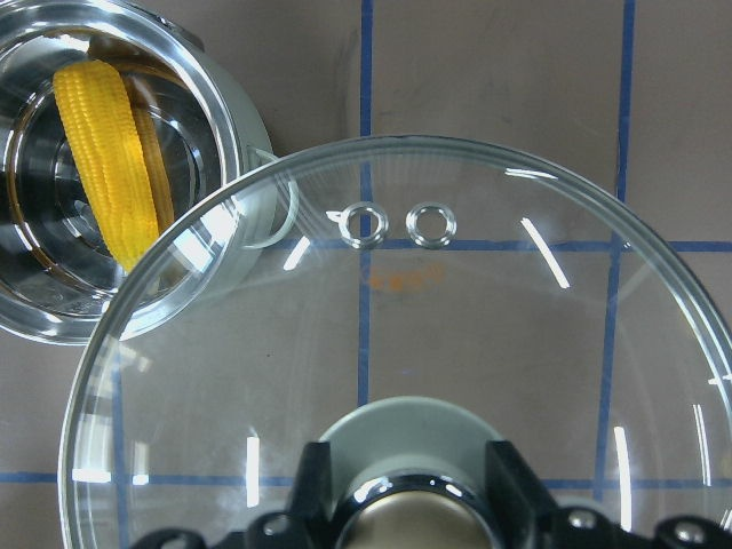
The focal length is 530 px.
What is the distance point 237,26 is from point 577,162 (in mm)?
334

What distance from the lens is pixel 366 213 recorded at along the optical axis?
0.721 feet

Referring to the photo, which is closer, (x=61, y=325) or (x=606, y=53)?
(x=61, y=325)

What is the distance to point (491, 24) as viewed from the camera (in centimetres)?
47.4

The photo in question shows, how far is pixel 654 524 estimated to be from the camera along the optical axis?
0.427 metres

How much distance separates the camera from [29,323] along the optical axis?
0.367 meters

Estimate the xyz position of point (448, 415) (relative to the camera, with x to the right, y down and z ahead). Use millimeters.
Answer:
(22, 42, 153)

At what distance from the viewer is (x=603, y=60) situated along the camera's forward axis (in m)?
0.477

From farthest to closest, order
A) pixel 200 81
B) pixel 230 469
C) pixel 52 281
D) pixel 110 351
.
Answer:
pixel 52 281, pixel 200 81, pixel 230 469, pixel 110 351

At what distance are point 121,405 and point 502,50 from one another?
1.404 feet

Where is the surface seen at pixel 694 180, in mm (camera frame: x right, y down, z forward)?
(299, -84, 489)

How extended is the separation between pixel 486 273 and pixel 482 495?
407 mm

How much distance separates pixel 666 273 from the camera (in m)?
0.192

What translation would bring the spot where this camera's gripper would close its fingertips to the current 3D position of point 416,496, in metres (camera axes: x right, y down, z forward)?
(0.000, -0.005, -0.030)

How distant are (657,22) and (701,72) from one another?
2.42 inches

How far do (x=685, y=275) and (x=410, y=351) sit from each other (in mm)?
326

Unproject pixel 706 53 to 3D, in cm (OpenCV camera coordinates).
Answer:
(30.2, -19.8, 47.6)

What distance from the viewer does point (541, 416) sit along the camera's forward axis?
0.506 metres

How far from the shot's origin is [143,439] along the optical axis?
0.686 ft

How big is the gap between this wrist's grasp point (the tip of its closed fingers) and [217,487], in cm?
11.3

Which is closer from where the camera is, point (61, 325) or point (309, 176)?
point (309, 176)

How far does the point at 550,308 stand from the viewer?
0.506 meters

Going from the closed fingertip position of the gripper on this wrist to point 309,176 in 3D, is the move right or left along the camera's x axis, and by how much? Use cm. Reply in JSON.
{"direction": "left", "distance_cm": 3.5}

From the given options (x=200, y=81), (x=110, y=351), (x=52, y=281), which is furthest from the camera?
(x=52, y=281)

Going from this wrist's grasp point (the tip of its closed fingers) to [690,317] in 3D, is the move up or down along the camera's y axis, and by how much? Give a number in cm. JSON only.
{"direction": "up", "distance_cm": 4.3}

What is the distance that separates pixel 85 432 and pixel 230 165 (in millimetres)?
213

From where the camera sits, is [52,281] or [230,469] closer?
[230,469]
